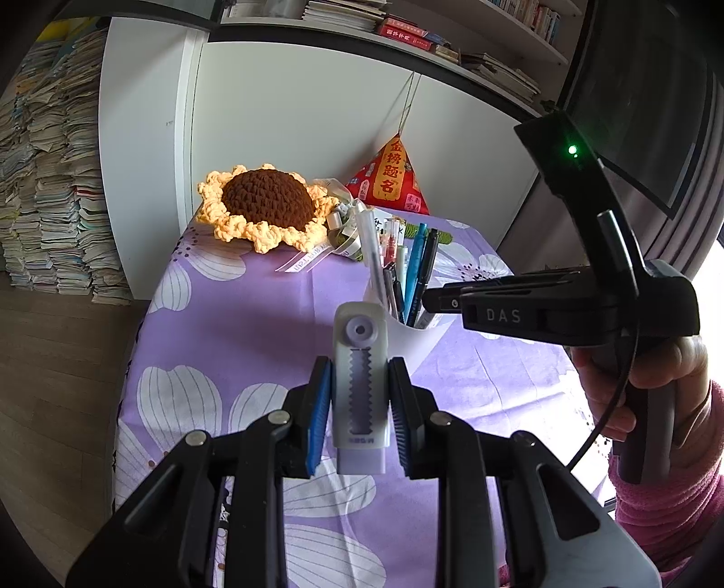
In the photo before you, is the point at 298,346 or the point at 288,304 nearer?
the point at 298,346

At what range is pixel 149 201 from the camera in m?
0.512

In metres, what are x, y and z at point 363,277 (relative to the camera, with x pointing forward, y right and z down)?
(0.368, 0.000, -0.023)

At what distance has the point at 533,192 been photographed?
33.74 inches

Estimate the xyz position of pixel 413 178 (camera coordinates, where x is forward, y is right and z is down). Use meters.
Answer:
(0.590, 0.115, -0.267)

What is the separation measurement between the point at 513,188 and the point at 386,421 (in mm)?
970

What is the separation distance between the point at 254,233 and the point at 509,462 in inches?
12.32

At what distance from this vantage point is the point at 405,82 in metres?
0.522

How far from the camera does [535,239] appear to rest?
87.2 cm

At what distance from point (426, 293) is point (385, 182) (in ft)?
1.474

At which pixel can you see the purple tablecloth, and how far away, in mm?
(254, 344), 251 mm

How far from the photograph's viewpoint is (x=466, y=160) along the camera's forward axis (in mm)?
713

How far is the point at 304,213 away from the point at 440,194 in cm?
56.8

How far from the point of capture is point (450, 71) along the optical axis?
0.523m

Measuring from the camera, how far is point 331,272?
35.8 cm

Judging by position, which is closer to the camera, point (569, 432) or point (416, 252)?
point (416, 252)

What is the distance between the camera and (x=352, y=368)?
11.4 cm

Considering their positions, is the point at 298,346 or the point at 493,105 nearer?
the point at 298,346
